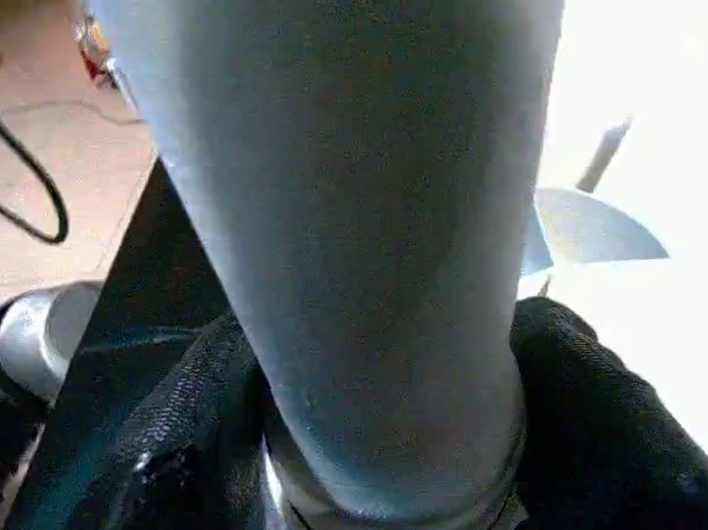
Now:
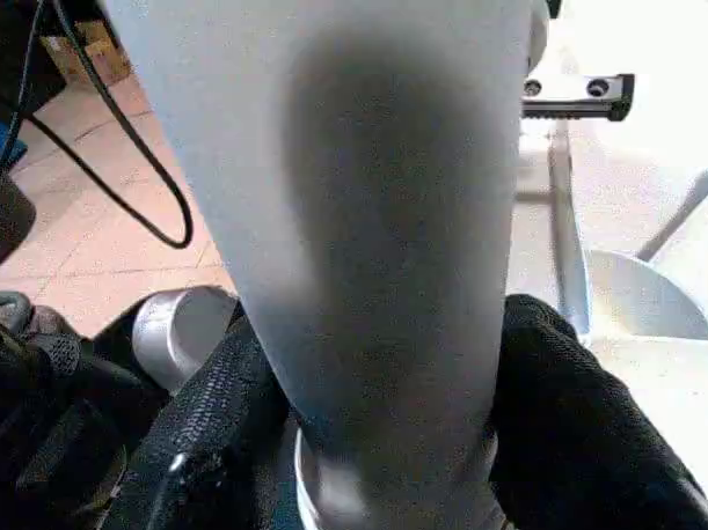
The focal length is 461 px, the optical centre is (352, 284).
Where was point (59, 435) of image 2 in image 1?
out of view
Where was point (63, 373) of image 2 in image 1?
out of view
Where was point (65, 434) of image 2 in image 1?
out of view
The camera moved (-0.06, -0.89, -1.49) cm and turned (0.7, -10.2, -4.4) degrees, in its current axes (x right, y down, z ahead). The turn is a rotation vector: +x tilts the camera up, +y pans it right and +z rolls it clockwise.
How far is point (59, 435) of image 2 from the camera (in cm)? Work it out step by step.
Match in image 1: out of view, so can't triangulate
Depth by eye: about 21.5 cm
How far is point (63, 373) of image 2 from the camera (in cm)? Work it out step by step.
Match in image 1: out of view, so can't triangulate
Depth by eye: about 22.4 cm
